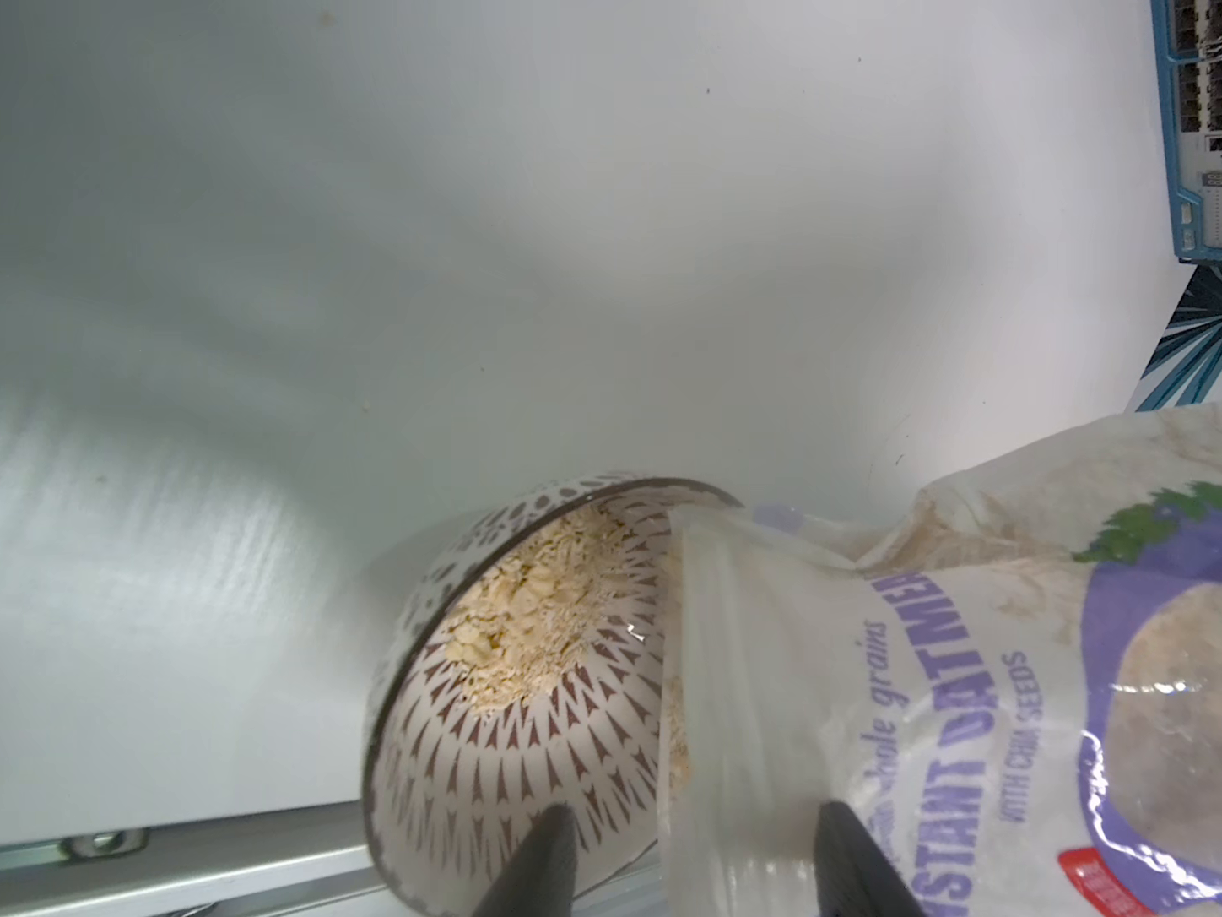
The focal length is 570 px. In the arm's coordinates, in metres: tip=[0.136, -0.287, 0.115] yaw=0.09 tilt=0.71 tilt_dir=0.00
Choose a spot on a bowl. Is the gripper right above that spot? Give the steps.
Bowl: at (467, 768)
Where the gripper would land: (462, 551)
Gap right in the image: about -0.018 m
Gap up in the image: about -0.046 m
Image right, in the arm's axes = (cos(yaw), sin(yaw)) = (cos(0.09), sin(0.09)) = (0.996, 0.090)
Image up, in the arm's axes = (-sin(yaw), cos(yaw)) = (-0.090, 0.996)
Move = gap right * image right + gap up * image up = -0.018 * (0.996, 0.090) + (-0.046) * (-0.090, 0.996) = (-0.014, -0.047) m
Goal = tip + move = (0.136, -0.287) + (-0.014, -0.047) = (0.122, -0.334) m
Length of the move = sqrt((-0.014)^2 + (-0.047)^2) = 0.049 m
Lined up (within 0.02 m)? 0.049 >= 0.02, so no
